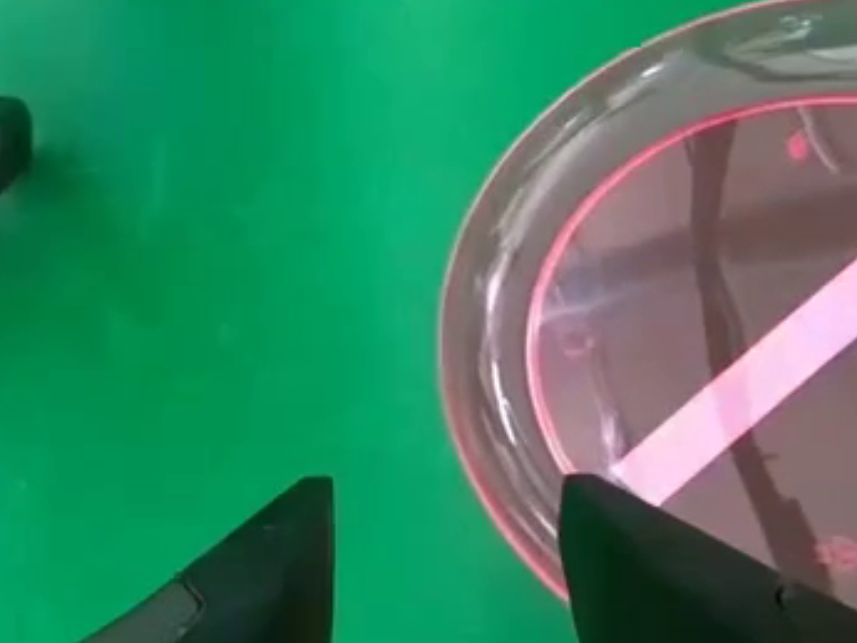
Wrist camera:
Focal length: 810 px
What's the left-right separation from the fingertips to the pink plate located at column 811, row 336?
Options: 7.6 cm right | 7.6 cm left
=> 7.6 cm right
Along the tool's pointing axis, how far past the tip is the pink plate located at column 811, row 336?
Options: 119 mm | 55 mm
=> 55 mm
